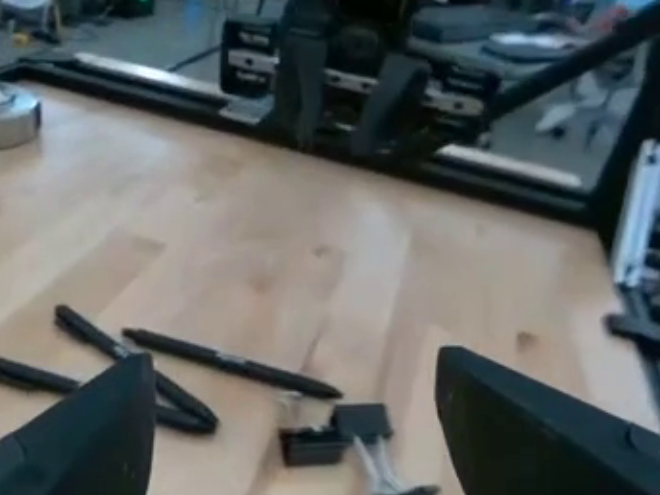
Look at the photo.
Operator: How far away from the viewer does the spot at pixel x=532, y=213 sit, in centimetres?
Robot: 71.7 centimetres.
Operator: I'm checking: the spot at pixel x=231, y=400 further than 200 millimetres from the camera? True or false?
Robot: True.
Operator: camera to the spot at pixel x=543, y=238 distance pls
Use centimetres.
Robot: 66.6 centimetres.
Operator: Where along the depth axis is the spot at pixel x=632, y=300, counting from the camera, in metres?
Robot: 0.589 metres.
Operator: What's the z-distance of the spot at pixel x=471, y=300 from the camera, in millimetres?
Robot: 526 millimetres.
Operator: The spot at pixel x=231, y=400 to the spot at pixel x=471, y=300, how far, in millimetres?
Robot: 242 millimetres.
